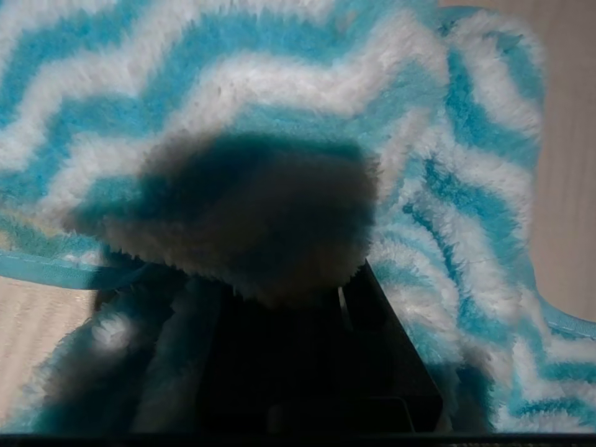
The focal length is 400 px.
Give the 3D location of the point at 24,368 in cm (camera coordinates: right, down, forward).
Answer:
(-8.1, 4.3, 11.1)

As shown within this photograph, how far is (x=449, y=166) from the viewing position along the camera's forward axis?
118 mm

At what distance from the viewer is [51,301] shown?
111 millimetres

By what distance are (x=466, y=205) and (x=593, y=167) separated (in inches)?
3.60

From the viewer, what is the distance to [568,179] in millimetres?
169

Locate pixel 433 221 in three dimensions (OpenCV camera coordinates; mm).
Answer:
(38, -1, 116)

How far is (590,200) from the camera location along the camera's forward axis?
0.171 metres

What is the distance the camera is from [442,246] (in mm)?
115

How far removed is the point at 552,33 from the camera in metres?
0.172

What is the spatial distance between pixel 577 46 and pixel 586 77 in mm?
13

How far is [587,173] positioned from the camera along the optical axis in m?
0.172

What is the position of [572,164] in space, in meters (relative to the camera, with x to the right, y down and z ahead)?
(0.110, -0.024, 0.170)

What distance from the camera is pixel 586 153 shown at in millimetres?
172

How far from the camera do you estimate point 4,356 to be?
11.0cm

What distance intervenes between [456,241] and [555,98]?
9.8 cm
